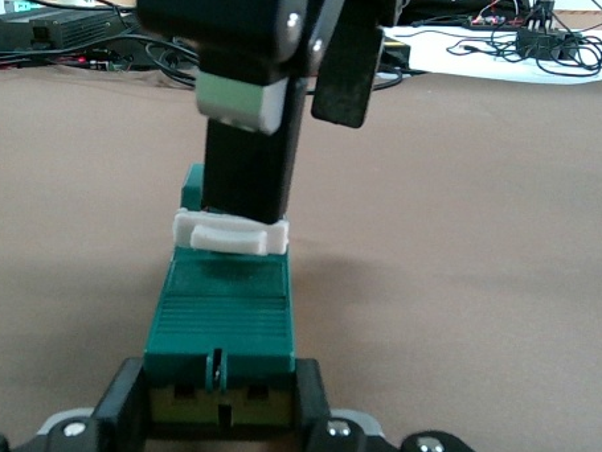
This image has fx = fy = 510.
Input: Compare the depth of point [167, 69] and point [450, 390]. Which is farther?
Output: point [167, 69]
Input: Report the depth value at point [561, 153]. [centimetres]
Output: 40.1 centimetres
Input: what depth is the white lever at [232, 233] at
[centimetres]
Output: 16.9 centimetres
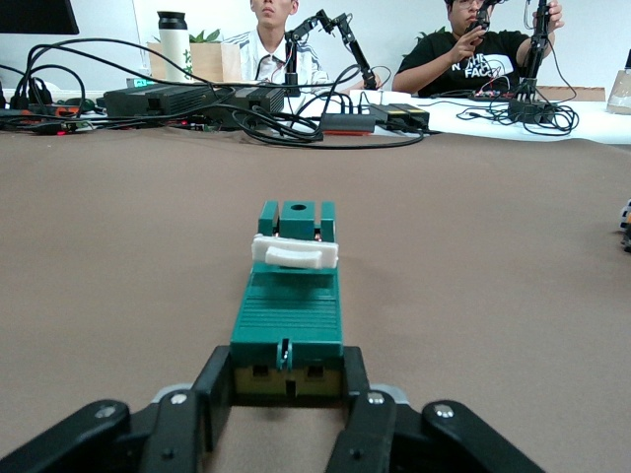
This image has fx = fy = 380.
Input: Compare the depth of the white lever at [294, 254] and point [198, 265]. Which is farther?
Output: point [198, 265]
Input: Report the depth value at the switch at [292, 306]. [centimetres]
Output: 16.1 centimetres
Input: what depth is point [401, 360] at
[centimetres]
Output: 17.5 centimetres
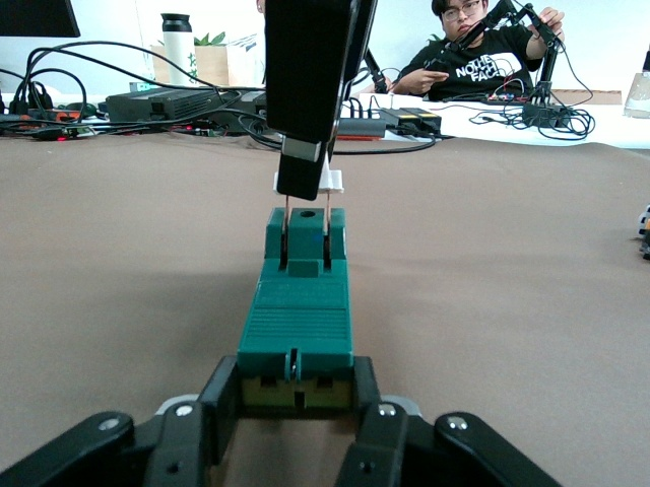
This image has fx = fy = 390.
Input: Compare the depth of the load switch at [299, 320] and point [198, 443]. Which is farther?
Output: the load switch at [299, 320]
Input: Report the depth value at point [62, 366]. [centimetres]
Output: 17.4 centimetres
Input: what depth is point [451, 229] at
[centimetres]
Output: 31.5 centimetres
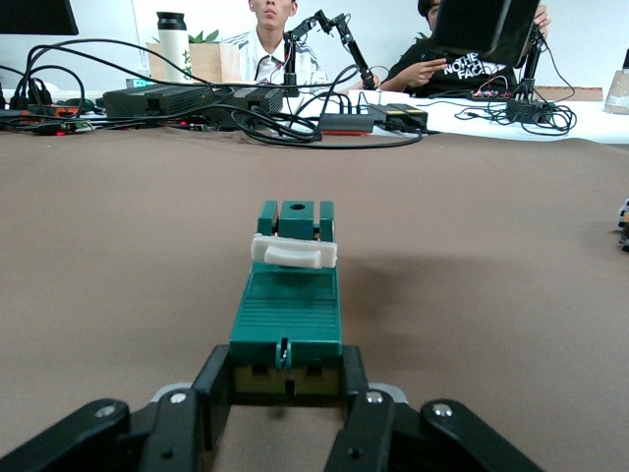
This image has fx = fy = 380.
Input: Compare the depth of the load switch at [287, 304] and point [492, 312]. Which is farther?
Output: point [492, 312]
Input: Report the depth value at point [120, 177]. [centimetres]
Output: 41.3 centimetres
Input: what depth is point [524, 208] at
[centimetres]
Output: 34.6 centimetres
